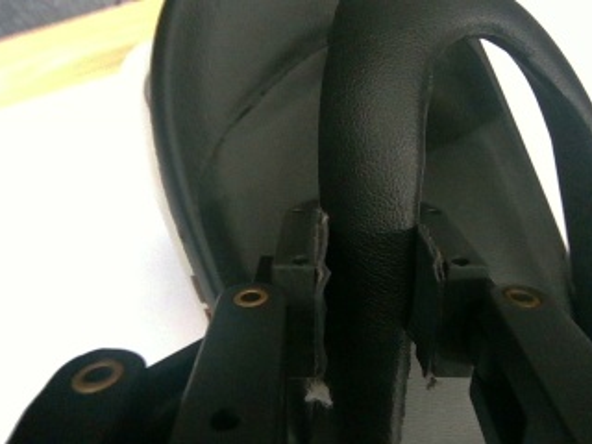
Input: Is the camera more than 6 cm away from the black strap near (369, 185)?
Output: Yes
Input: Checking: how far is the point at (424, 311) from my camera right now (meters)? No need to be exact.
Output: About 0.08 m
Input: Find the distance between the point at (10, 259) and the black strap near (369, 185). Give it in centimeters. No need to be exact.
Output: About 32 cm
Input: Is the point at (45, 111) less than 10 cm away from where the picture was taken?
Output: No
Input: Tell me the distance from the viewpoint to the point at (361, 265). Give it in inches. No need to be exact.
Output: About 4 in
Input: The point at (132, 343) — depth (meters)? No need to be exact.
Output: About 0.30 m
